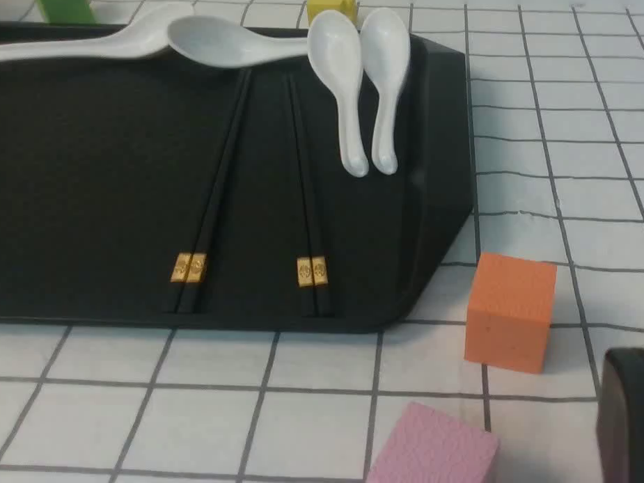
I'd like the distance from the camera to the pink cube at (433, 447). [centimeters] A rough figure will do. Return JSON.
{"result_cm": 21}
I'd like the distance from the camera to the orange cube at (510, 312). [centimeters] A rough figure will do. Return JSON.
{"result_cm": 25}
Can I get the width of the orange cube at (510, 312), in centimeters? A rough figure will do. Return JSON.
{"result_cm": 3}
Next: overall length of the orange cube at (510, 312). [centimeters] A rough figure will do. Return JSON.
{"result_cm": 5}
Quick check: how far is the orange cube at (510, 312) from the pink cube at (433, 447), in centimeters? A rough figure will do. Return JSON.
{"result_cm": 6}
